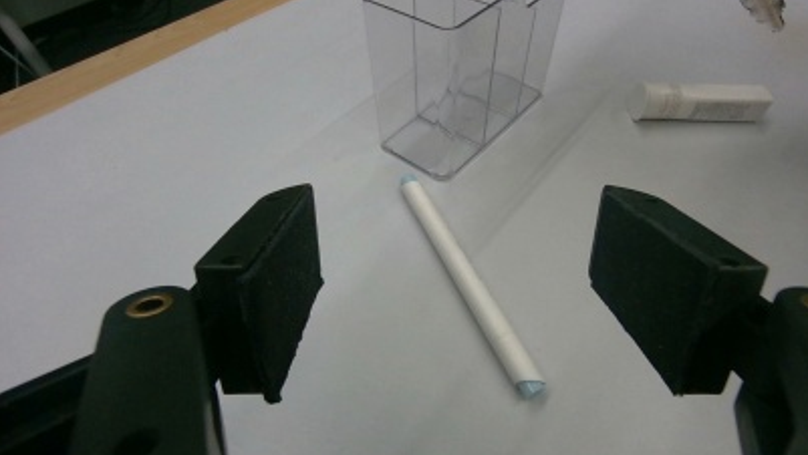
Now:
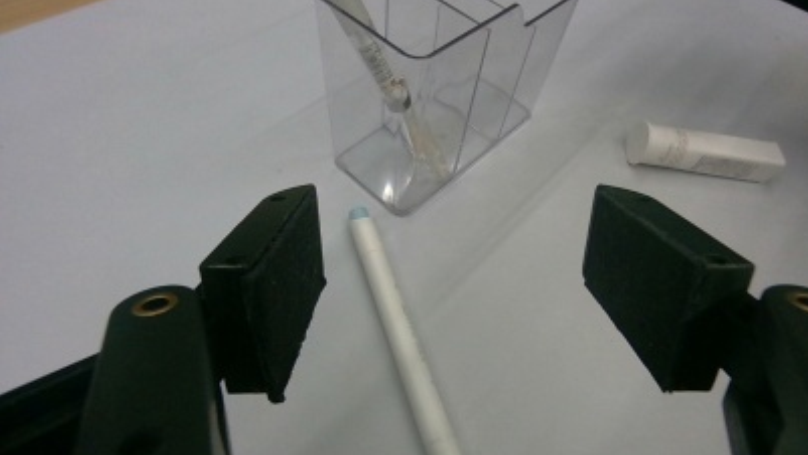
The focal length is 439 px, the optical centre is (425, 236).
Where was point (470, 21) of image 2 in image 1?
[480, 3]
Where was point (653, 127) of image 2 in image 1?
[649, 85]
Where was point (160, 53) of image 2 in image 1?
[226, 85]
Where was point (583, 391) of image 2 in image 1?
hidden
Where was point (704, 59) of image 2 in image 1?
[689, 33]
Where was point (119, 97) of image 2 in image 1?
[200, 121]
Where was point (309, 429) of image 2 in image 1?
[391, 343]
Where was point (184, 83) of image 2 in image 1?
[249, 104]
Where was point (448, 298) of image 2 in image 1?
[492, 238]
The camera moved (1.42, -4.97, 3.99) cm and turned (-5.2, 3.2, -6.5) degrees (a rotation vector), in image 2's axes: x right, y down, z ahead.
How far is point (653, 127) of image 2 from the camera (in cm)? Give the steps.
Match in image 1: (649, 85)
Lens distortion: small
Corrected for the turn = (649, 85) rotated by (5.2, -3.2, 6.5) degrees = (644, 69)
Parallax in y = 69 − 127 = -58 px
Pixels from centre = 69 − 236 = -167 px
Depth = (focal length × move down − pixels from centre × move ahead) / parallax = (439 × (-4.97) − (-167) × 3.99) / (-58) = (-2181.83 − (-666.33)) / (-58) = -1515.5 / (-58) = 26.1 cm
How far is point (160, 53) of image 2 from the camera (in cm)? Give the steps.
Match in image 1: (226, 85)
Lens distortion: small
Corrected for the turn = (226, 85) rotated by (5.2, -3.2, 6.5) degrees = (209, 9)
Parallax in x = 209 − 160 = 49 px
Pixels from centre = 209 − 425 = -216 px
Depth = (focal length × move right − pixels from centre × move ahead) / parallax = (439 × 1.42 − (-216) × 3.99) / 49 = (623.38 − (-861.84)) / 49 = 1485.22 / 49 = 30.3 cm
